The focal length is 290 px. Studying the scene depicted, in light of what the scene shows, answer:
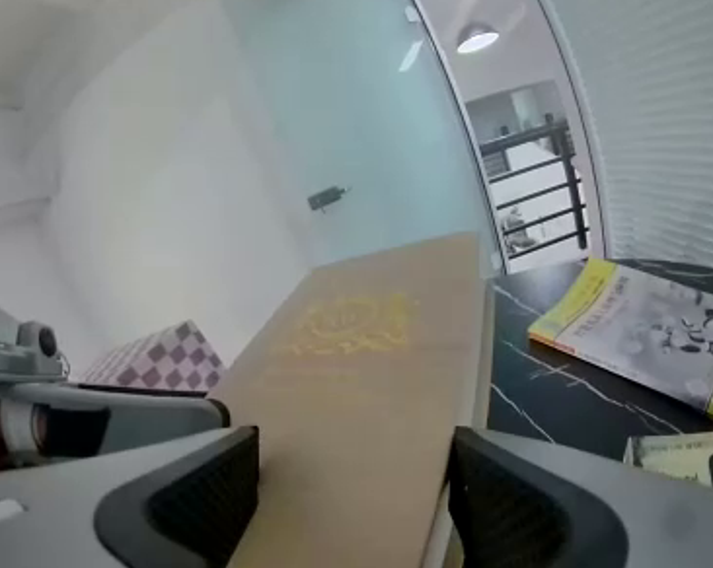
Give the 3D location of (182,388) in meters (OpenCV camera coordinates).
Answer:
(-0.742, 0.442, 1.107)

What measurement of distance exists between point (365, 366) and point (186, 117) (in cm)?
187.1

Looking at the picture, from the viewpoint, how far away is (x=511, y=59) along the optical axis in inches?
98.17

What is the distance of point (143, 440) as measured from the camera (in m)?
0.103

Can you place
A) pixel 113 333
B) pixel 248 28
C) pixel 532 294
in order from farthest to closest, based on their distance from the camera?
pixel 113 333, pixel 248 28, pixel 532 294

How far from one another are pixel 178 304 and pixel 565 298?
206.1 cm

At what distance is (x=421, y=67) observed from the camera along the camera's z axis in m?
1.275

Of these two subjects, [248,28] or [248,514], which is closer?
[248,514]

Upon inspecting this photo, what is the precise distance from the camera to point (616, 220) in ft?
1.850

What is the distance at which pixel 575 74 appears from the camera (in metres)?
0.490

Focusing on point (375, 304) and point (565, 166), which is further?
point (565, 166)

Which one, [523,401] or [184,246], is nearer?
[523,401]

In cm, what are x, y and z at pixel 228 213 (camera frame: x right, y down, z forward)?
(-71.6, -40.1, 155.7)

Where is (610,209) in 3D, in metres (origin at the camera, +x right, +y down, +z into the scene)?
(0.613, -0.183, 0.570)

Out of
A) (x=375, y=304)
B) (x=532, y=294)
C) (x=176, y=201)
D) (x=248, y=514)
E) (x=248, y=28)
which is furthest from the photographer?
(x=176, y=201)

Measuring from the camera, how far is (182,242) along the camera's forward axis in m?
1.641

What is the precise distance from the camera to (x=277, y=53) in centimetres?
126.1

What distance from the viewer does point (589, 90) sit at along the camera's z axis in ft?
1.578

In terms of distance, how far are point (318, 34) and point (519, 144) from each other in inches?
51.99

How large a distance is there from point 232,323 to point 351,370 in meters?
1.893

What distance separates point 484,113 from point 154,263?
329.6 centimetres

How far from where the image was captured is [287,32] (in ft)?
4.007

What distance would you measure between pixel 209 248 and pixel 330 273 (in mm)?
1710
